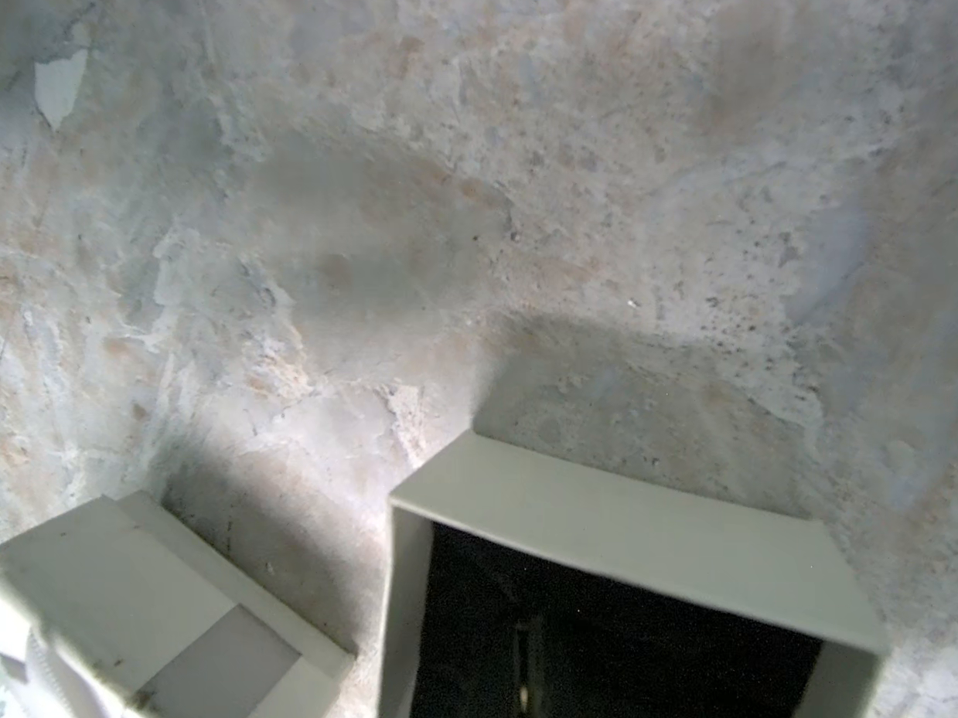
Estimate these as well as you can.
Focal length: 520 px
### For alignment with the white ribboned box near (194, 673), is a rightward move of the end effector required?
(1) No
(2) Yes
1

